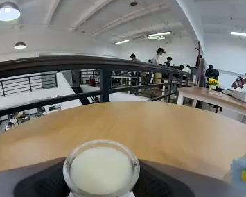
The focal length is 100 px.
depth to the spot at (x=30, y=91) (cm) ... 457.6
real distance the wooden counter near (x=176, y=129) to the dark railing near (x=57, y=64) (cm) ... 57.5
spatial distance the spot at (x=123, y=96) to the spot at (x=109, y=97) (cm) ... 314.0
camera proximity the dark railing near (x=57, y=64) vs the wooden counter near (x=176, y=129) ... wooden counter
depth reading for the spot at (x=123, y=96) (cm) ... 390.5
